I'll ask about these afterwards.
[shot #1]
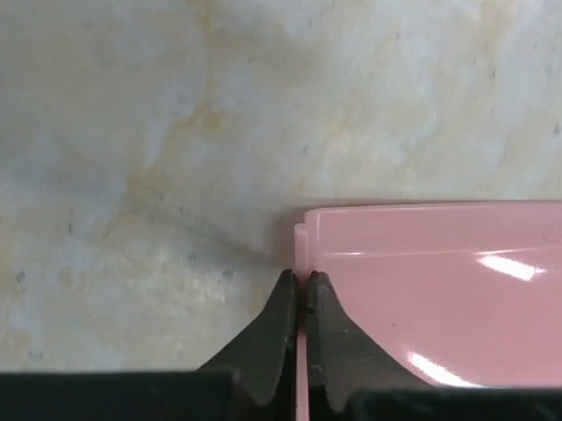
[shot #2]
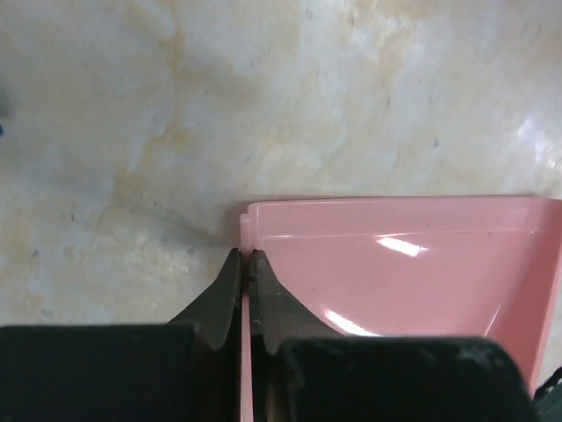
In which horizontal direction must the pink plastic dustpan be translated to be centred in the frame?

left

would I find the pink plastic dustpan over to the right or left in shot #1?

right

